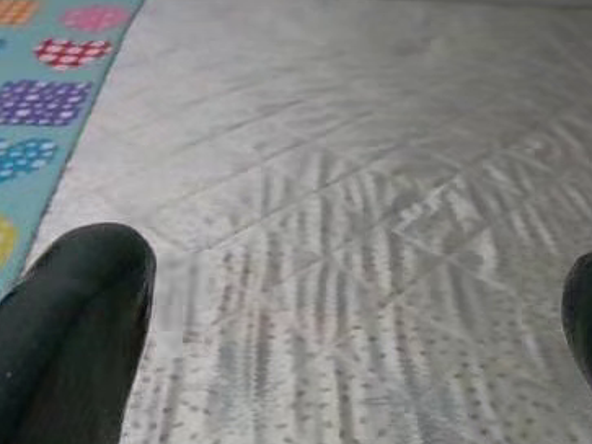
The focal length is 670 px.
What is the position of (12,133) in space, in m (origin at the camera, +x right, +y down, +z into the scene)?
(-0.387, -0.121, 0.922)

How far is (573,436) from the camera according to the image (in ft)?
1.85

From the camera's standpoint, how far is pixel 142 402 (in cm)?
57.6

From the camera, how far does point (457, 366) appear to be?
24.53 inches

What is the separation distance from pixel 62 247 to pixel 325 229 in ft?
2.29

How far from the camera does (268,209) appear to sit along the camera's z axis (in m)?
0.81

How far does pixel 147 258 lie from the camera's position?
0.10 metres

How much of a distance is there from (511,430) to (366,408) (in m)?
0.13

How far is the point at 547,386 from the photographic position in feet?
2.00

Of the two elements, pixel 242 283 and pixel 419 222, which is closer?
pixel 242 283

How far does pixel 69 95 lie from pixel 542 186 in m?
0.70

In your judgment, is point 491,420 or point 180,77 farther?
point 180,77

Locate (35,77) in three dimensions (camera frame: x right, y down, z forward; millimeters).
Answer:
(-408, -225, 1055)

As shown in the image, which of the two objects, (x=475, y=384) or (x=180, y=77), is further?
(x=180, y=77)

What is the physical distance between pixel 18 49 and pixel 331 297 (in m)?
0.76

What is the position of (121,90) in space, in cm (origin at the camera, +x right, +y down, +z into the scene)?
(-27.1, -20.4, 104.8)

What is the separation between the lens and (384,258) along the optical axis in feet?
2.46

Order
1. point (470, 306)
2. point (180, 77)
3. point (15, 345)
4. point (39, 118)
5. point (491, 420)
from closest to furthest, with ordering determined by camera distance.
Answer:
point (15, 345) → point (491, 420) → point (470, 306) → point (39, 118) → point (180, 77)

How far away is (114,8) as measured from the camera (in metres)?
1.30

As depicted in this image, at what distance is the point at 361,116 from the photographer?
3.367ft

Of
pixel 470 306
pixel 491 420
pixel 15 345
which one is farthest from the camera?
pixel 470 306

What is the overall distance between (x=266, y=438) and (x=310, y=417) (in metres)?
0.04

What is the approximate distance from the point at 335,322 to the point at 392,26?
2.862ft
